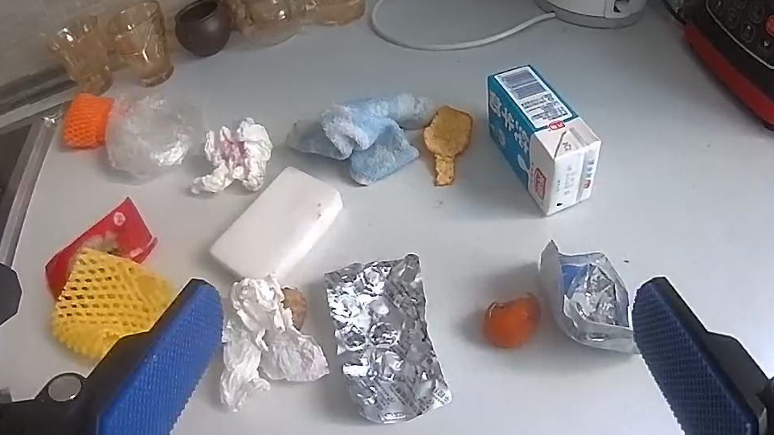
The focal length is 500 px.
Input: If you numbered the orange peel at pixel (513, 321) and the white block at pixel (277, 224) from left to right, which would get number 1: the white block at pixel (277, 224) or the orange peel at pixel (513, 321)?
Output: the white block
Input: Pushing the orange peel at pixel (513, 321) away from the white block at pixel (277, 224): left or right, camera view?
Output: right
